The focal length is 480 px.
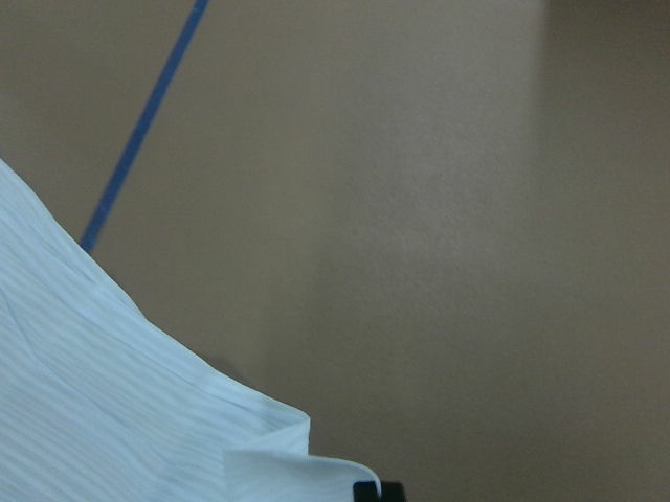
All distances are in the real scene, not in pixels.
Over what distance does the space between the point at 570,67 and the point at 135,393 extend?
13.37 inches

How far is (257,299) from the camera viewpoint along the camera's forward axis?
275 millimetres

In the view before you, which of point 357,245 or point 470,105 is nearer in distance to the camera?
point 357,245

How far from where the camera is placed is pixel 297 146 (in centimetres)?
31.3

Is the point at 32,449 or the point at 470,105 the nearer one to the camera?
the point at 32,449

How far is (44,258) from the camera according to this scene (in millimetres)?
290

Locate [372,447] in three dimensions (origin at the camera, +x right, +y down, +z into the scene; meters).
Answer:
(0.018, 0.100, 0.244)

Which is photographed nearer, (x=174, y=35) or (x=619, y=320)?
(x=619, y=320)

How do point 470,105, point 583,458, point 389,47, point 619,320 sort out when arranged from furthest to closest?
1. point 389,47
2. point 470,105
3. point 619,320
4. point 583,458

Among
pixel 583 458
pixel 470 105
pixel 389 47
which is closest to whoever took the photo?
pixel 583 458

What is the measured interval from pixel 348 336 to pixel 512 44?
0.234m

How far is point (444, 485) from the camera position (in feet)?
0.775

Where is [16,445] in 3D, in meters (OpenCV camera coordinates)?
(-0.166, 0.102, 0.250)

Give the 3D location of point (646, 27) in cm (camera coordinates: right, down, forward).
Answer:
(21.8, -15.6, 33.8)

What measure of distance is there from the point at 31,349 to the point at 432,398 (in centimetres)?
22.1

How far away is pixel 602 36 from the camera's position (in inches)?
13.26

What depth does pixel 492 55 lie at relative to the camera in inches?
13.15

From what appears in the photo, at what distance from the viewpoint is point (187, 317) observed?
273 millimetres

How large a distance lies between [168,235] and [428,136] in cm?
17.5

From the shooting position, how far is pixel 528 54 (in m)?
0.333

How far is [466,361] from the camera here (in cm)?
25.8

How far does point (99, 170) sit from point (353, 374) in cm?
20.7

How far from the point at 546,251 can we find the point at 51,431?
28.7cm
